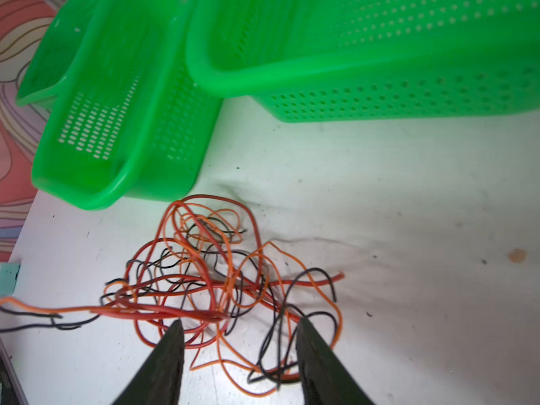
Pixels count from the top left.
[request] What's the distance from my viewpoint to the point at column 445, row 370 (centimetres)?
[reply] around 14.0 cm
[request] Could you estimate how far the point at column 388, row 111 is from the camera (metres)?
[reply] around 0.172 m
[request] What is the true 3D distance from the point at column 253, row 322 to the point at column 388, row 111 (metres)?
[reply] around 0.180 m
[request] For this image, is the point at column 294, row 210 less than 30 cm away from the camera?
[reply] yep
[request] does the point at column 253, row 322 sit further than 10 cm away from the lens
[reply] yep
